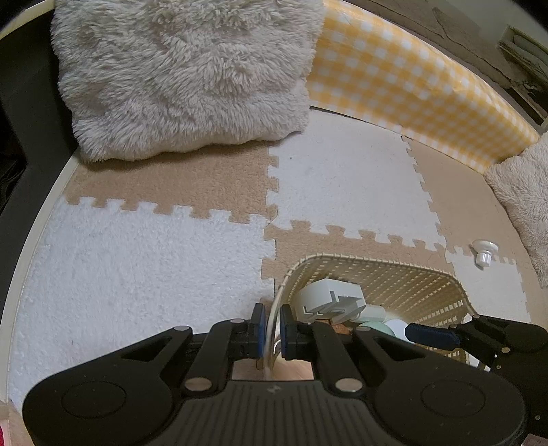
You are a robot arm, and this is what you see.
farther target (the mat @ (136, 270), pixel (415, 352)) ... The mat @ (136, 270).
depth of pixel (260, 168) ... 0.34 m.
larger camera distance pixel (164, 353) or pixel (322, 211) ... Pixel (322, 211).
